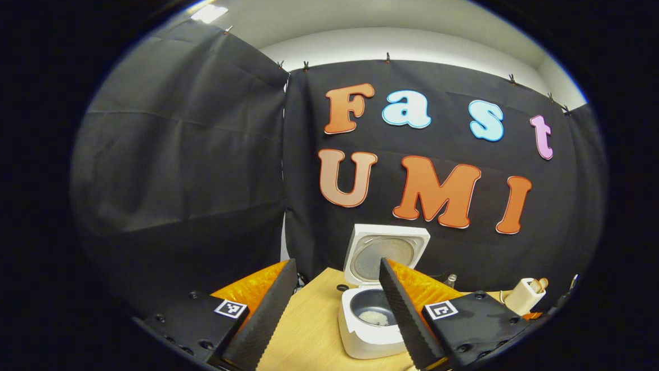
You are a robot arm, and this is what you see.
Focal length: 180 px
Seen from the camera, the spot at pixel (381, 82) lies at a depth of 780 mm.
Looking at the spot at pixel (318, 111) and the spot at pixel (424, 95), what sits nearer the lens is the spot at pixel (424, 95).
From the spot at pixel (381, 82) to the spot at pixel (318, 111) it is 401 mm.
